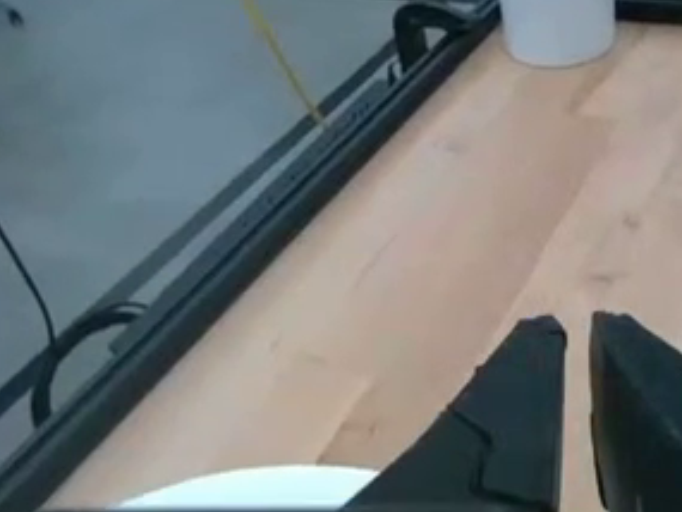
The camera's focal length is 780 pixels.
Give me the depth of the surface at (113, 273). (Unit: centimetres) 208.0
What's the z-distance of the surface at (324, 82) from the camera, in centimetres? 263.0
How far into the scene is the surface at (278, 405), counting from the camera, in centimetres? 41.2
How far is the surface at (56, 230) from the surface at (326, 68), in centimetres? 100.5
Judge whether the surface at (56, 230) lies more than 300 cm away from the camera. no
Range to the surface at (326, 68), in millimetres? 2705
